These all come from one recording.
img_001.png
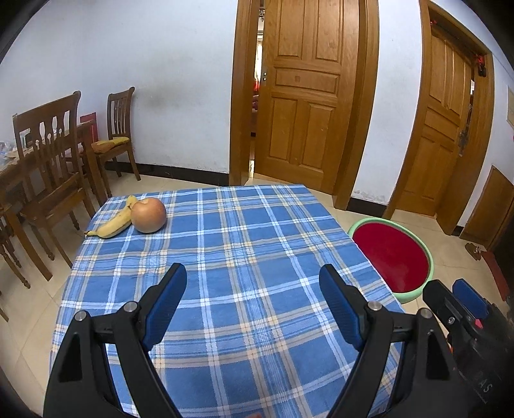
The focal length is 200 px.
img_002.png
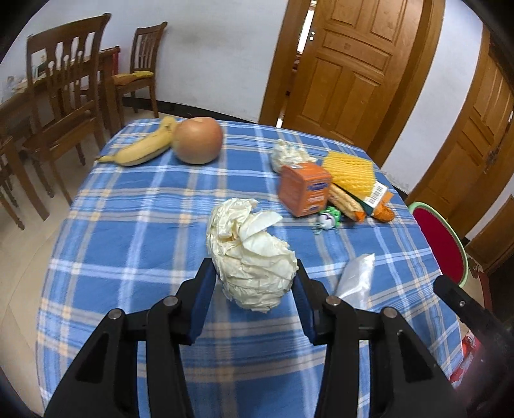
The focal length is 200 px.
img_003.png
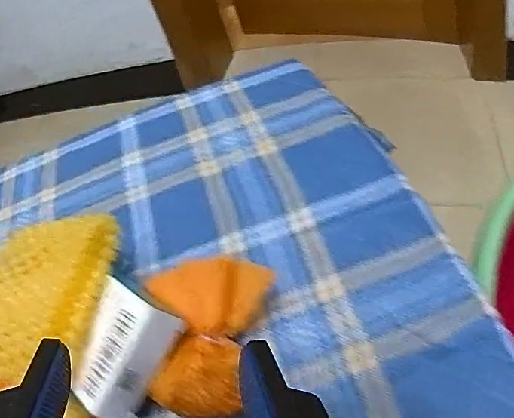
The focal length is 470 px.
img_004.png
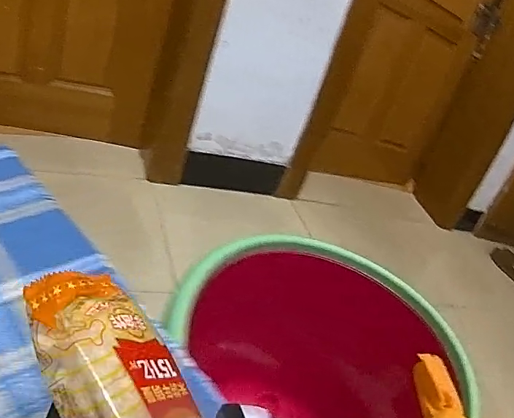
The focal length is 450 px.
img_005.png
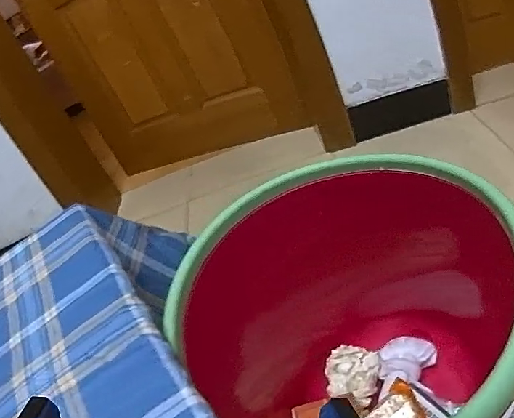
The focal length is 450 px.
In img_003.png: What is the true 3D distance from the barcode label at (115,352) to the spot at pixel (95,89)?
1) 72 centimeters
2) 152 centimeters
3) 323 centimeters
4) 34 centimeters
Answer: 2
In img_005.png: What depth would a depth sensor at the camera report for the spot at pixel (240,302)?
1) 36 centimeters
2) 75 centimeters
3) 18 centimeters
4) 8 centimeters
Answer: 1
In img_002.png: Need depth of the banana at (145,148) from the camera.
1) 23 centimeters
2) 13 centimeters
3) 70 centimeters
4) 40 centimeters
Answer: 1
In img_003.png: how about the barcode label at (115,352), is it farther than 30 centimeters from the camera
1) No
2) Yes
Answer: 1
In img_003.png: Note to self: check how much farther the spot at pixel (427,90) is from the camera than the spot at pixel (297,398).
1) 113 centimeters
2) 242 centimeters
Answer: 1
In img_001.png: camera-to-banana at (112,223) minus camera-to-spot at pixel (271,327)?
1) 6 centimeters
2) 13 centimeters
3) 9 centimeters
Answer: 3
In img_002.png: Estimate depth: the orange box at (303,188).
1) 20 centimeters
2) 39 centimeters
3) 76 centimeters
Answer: 1
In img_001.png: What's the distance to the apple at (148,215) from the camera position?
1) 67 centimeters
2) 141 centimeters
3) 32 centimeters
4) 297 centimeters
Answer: 3
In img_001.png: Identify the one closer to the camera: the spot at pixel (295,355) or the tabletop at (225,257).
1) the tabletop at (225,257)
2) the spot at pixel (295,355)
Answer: 2
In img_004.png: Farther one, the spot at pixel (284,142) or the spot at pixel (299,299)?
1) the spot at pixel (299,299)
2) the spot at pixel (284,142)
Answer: 2
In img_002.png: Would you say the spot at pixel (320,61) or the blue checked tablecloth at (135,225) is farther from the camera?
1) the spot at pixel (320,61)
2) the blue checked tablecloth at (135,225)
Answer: 1
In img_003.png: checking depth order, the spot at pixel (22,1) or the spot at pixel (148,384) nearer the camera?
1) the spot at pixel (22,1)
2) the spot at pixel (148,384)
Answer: 2
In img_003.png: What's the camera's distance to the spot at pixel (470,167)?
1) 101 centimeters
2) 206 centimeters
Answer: 1
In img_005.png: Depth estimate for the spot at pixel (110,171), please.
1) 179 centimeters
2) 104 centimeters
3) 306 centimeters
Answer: 1
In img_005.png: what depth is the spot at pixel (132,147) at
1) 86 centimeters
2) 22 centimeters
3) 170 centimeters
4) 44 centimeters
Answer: 3
